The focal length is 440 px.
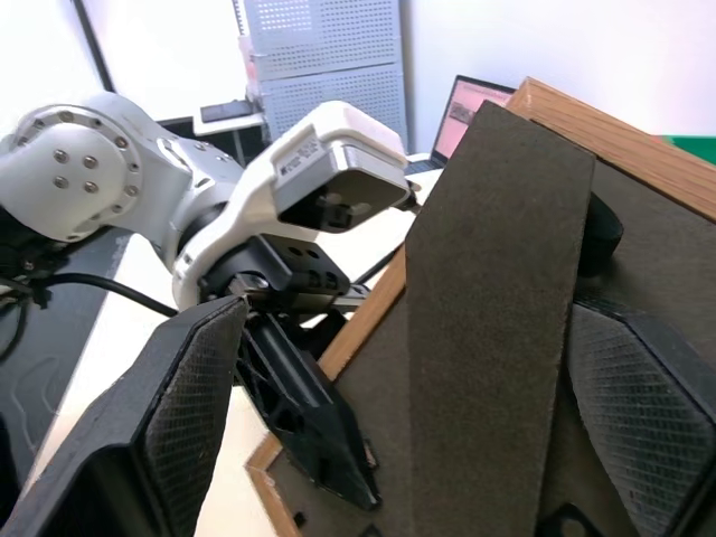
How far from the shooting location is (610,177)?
106mm

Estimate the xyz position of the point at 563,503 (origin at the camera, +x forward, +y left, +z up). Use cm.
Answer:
(9.7, -4.7, -5.3)

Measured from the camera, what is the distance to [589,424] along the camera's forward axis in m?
0.09

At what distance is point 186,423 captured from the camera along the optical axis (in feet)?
0.22

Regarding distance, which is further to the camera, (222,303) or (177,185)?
(177,185)

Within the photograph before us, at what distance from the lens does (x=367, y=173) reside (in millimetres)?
152

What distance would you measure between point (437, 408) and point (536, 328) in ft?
0.11

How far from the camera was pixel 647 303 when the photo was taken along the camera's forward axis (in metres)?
0.10

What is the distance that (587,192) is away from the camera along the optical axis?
99 millimetres

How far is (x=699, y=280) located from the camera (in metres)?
0.10

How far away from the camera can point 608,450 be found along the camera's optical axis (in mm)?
80

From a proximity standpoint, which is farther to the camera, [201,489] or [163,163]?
[163,163]

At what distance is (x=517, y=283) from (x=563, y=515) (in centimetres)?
5.2

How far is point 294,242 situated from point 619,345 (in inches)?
4.93

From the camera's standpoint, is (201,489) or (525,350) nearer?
(201,489)

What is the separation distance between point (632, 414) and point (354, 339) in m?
0.09

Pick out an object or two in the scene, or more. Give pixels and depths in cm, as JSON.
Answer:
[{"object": "fold-out stand", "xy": [493, 326], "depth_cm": 10.4}]

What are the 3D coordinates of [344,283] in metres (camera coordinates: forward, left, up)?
(0.182, 0.003, -0.006)
